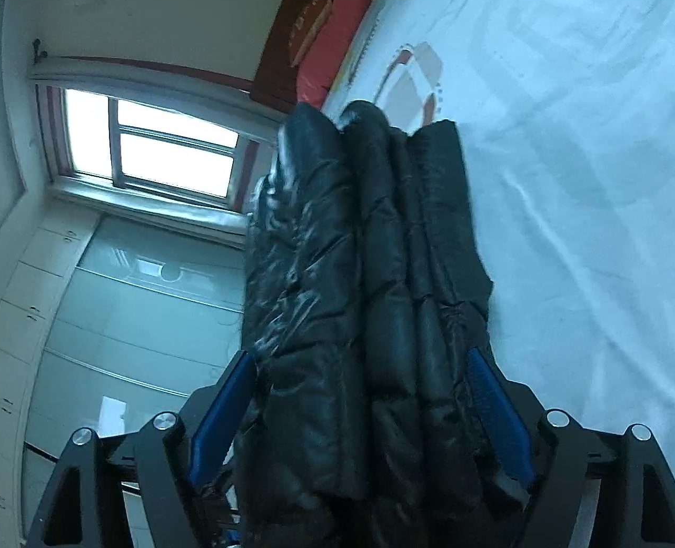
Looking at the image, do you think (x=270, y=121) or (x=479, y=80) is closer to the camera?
(x=479, y=80)

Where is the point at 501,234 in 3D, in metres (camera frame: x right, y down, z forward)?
(0.078, -0.019, 0.139)

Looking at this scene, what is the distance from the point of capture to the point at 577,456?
49mm

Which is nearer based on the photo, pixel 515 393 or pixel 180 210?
pixel 515 393

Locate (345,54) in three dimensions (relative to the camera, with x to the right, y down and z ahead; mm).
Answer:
(15, -786, 960)

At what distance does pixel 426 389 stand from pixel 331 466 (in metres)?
0.042

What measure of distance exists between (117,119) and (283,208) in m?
2.544

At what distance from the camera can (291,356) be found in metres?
0.112

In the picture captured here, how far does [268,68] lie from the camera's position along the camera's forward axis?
1.456 metres

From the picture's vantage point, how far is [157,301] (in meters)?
2.064

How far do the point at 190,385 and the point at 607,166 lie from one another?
7.224 ft

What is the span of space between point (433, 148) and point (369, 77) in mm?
424

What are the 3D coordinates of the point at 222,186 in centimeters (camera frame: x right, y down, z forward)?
(-91.0, -68.2, 235.4)

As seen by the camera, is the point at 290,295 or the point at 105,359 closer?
the point at 290,295

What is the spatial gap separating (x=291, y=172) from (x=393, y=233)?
70 mm

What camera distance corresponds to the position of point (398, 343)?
0.109 m

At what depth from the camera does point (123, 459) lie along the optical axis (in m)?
0.059

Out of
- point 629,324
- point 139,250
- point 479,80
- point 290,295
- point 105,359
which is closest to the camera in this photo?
point 629,324

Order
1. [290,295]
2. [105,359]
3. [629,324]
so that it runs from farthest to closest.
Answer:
[105,359]
[290,295]
[629,324]

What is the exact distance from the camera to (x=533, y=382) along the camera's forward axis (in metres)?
0.102

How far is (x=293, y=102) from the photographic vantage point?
5.269ft

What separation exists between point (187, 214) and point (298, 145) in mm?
2382

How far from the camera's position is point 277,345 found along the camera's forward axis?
0.121m
